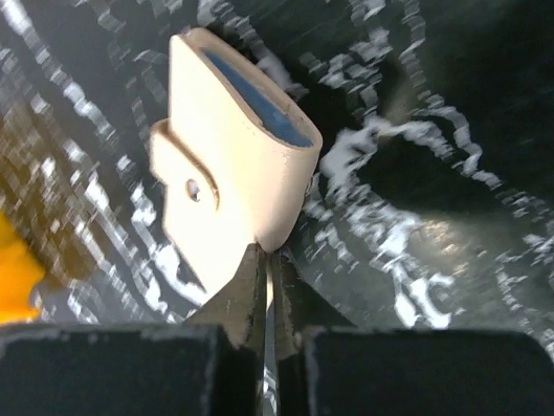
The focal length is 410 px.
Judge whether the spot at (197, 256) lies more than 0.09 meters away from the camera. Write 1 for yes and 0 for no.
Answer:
1
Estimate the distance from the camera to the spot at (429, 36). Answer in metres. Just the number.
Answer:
0.115
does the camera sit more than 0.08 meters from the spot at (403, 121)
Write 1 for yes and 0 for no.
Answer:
1
